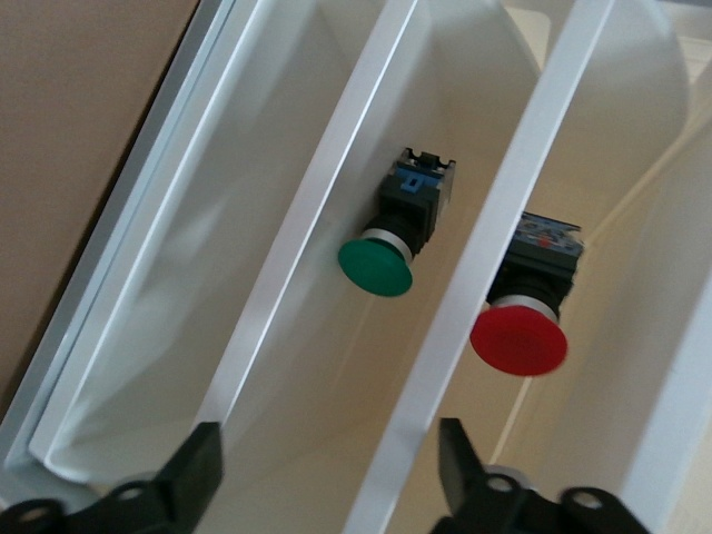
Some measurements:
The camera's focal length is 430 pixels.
Relative to the camera, is the surface at (582, 492) nearer than the surface at (236, 468)? Yes or no?
Yes.
What depth does the camera see the button located at (518, 334) at? Reply in plain English.
I'd estimate 0.183 meters.
Depth of the surface at (451, 150) from the viewer? Reply in plain English.
Roughly 0.291 meters.
Depth-wise, which is further back, the surface at (575, 76) or the surface at (350, 235)? Reply in plain English.
The surface at (350, 235) lies farther out.
Can you tell how far the surface at (29, 302) is from the camera? Reply in plain English.
It's 0.173 meters away.
How far off is the surface at (403, 255) from whoever took this picture? Reply in plain English.
Close to 0.200 meters.
